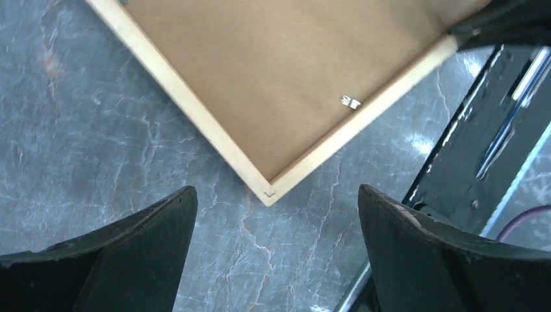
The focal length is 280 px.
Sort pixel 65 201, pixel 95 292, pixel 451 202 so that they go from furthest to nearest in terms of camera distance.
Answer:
pixel 451 202
pixel 65 201
pixel 95 292

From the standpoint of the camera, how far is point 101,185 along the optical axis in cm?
22.7

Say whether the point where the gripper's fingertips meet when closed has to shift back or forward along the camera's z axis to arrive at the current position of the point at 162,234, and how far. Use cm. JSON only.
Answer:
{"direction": "back", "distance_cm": 4.5}

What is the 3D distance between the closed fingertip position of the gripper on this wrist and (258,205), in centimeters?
11.9

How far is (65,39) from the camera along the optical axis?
0.203m

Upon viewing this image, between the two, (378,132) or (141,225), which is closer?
(141,225)

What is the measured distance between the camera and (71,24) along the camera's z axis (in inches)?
7.97

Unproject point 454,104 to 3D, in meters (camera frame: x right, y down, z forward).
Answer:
(0.186, -0.055, 0.297)

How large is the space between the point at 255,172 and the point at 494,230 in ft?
1.021

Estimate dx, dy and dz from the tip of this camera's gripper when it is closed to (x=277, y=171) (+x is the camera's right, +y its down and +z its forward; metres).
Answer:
(0.000, -0.006, 0.103)

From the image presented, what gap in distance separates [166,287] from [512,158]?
0.387 meters

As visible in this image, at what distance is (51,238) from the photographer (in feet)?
0.738

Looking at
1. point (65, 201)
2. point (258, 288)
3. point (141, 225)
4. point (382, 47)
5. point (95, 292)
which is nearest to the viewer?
point (95, 292)

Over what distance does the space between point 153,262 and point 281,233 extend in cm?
18.7

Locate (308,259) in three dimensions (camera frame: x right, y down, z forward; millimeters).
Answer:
(29, 105, 288)

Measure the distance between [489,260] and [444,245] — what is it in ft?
0.056

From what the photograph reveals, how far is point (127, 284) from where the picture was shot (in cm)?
8.1

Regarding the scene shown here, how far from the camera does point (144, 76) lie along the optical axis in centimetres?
22.0

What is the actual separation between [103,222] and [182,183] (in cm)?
7.1

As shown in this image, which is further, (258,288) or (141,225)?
(258,288)

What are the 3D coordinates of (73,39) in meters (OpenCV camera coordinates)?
(-0.152, -0.086, 0.204)

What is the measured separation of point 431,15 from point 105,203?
0.334 m

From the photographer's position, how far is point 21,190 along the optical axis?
0.214 m

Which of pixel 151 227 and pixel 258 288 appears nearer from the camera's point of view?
pixel 151 227

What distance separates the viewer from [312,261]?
28.9 cm

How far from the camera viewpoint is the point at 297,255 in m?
0.283

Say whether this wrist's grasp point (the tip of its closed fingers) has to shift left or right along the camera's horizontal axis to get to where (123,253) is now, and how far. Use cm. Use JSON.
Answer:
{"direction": "left", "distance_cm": 4.2}
